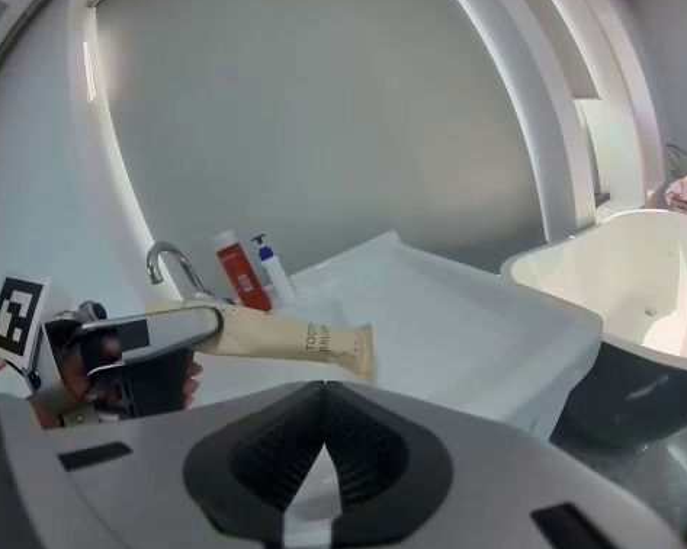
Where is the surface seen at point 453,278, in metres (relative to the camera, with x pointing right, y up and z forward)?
(0.183, -0.007, 0.345)

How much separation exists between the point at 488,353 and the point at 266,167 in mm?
702

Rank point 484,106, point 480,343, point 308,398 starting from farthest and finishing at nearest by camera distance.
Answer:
1. point 484,106
2. point 480,343
3. point 308,398

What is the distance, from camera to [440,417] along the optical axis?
7.4cm

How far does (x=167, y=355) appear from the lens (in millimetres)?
129

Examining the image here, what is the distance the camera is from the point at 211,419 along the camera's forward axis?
65 mm

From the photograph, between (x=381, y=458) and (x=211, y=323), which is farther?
(x=211, y=323)

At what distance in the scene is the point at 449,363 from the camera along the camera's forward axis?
219 mm

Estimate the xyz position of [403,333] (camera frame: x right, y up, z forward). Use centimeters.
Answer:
(8.3, -8.2, 29.6)

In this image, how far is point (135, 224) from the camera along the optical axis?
0.565 metres

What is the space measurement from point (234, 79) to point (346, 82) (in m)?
0.368

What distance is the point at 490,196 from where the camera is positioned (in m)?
0.740

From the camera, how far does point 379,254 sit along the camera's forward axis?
57.7 centimetres

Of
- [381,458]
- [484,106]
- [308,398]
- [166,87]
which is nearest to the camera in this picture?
[381,458]

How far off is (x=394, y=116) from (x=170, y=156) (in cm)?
75.8

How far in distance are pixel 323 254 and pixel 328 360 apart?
54.6 cm

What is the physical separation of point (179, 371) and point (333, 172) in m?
0.652

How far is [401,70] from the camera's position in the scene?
578mm

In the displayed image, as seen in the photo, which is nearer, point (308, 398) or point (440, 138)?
point (308, 398)

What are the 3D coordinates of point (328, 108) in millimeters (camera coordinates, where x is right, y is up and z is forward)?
(-41, 525, 589)

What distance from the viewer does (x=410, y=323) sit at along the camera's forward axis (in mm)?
310

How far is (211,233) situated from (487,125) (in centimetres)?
108.5
